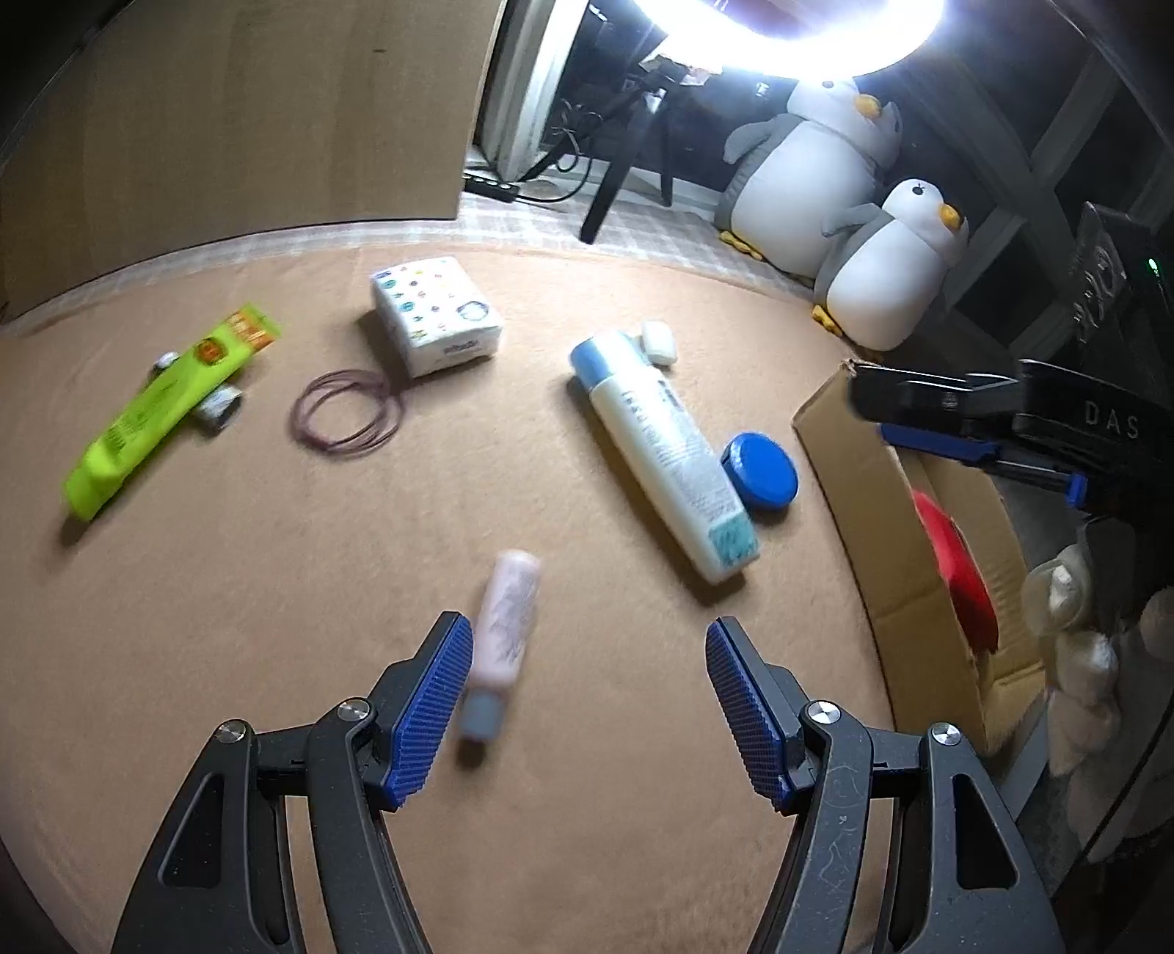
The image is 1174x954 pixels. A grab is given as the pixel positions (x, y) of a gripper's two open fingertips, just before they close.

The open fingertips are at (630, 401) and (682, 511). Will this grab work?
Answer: No

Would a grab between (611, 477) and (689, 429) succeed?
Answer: Yes

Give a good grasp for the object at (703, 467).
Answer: [[600, 490], [707, 437]]

